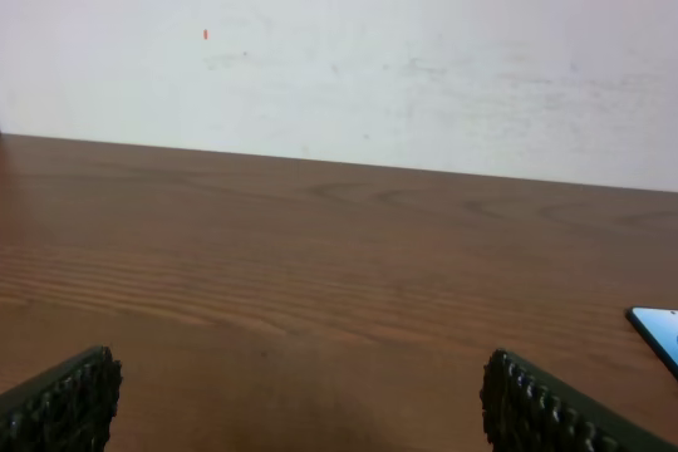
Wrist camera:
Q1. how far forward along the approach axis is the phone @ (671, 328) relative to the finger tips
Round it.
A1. 20 cm

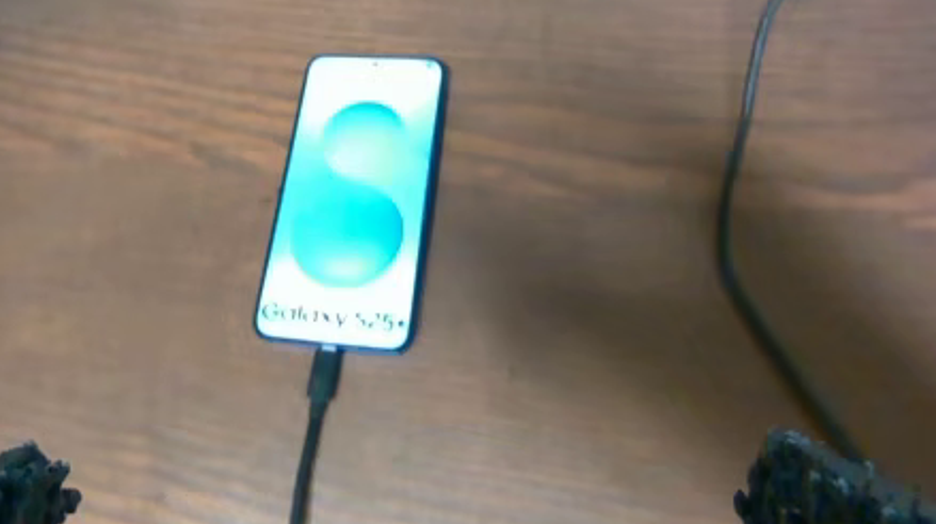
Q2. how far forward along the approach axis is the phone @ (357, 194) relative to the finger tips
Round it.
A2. 25 cm

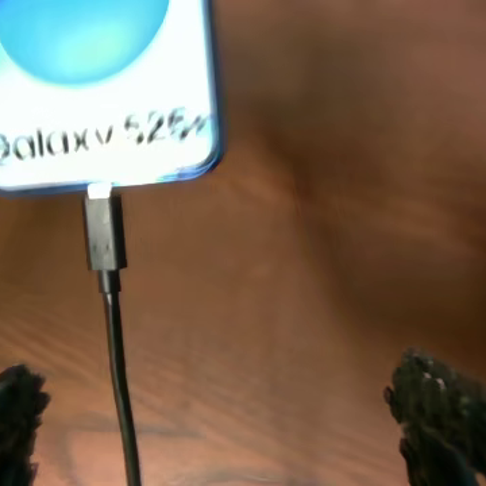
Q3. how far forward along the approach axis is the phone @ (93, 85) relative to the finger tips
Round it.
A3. 5 cm

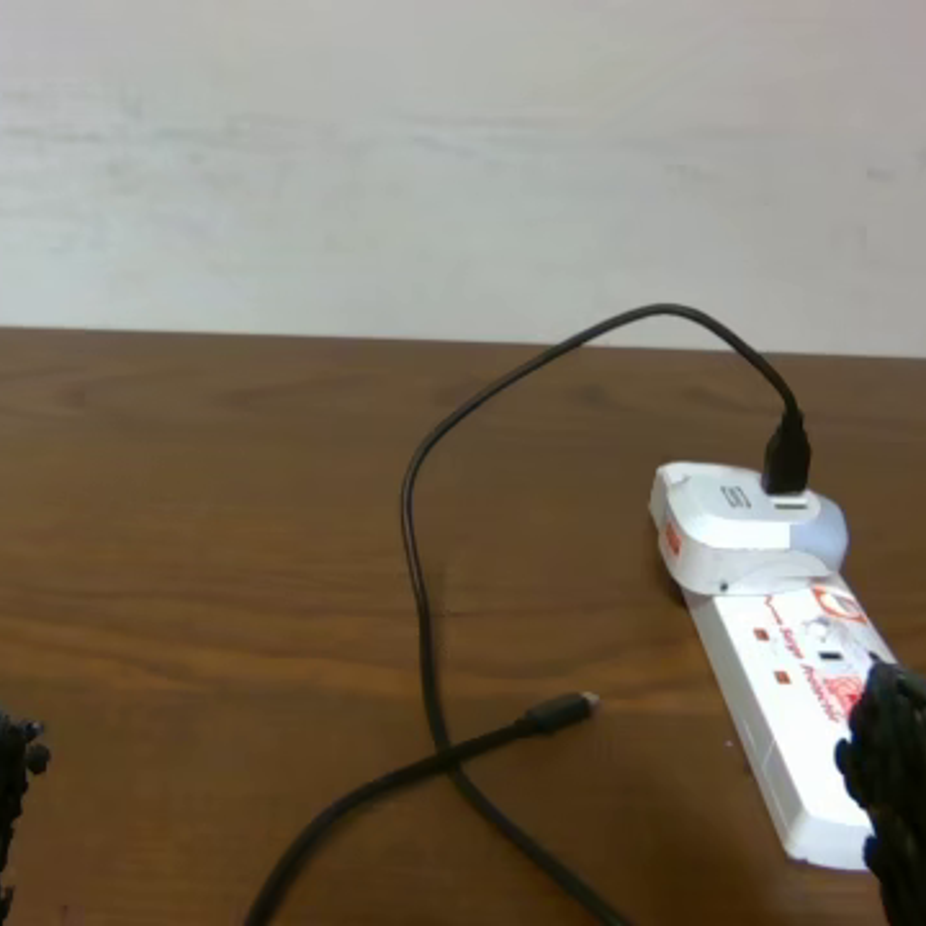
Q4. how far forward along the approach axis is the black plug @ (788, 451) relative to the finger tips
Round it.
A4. 23 cm

